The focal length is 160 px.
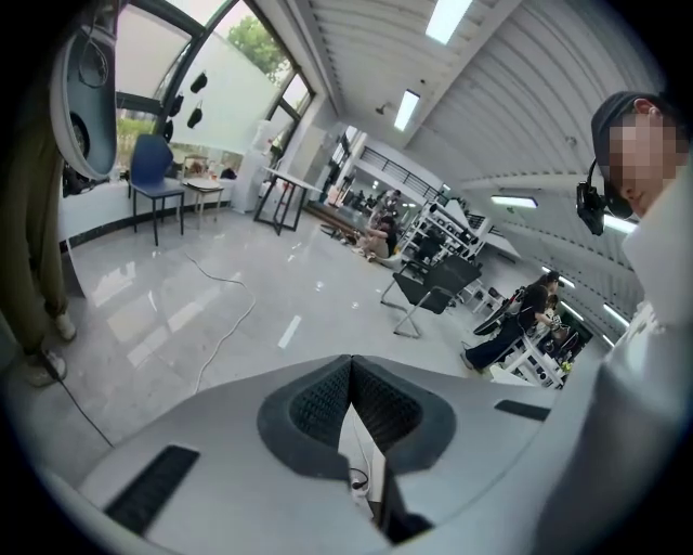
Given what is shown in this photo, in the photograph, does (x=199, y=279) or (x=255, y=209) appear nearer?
(x=199, y=279)

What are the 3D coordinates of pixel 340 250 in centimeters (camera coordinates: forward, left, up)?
(282.5, 15.7, 41.7)

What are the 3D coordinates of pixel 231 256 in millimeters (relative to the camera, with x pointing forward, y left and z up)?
(1314, 1088, 170)

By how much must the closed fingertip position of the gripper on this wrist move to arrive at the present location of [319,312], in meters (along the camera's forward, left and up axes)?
(1.235, 0.257, -0.265)

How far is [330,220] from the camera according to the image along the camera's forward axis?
410.3 cm

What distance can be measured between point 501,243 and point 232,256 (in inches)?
259.70

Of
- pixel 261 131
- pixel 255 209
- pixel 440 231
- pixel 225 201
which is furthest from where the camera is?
pixel 440 231

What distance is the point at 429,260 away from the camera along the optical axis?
4131mm

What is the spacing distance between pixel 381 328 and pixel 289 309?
0.902 m

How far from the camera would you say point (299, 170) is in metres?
3.097

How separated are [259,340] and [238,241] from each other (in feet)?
3.991

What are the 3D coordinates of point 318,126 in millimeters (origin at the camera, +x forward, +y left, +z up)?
(2965, 703, 3405)

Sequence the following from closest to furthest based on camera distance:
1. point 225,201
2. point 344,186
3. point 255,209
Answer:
point 225,201 < point 255,209 < point 344,186

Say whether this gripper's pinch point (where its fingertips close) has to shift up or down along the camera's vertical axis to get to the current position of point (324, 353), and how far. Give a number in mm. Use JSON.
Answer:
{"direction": "down", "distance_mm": 478}

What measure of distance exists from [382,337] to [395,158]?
20.023 feet

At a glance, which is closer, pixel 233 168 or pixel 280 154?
pixel 233 168

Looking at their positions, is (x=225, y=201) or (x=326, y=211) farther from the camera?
(x=326, y=211)

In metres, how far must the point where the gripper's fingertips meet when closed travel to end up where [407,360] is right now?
1.527

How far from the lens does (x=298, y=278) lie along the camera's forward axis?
5.218 feet

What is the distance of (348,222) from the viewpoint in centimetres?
419.6

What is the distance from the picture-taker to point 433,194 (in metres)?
5.370

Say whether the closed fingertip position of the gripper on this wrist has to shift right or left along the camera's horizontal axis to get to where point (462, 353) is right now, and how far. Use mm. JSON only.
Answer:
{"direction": "right", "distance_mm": 1597}

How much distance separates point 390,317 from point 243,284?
1527 millimetres

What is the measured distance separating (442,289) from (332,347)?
1051 millimetres

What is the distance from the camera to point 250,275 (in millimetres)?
1262

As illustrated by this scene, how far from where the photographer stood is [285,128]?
2.557 metres

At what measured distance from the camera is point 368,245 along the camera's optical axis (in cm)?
312.5
